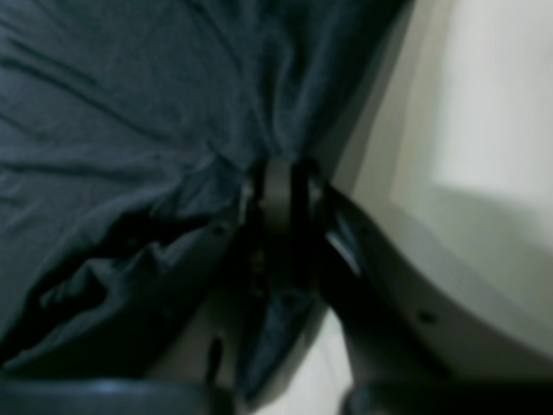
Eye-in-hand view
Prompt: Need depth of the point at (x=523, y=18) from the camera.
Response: I'd say 9.6 centimetres.

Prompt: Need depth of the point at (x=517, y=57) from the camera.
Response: I'd say 9.7 centimetres.

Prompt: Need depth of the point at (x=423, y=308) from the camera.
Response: I'd say 5.8 centimetres.

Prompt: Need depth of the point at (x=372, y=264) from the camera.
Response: I'd say 6.9 centimetres.

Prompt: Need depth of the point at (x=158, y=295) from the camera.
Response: I'd say 6.5 centimetres.

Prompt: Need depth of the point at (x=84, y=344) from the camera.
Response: I'd say 5.3 centimetres.

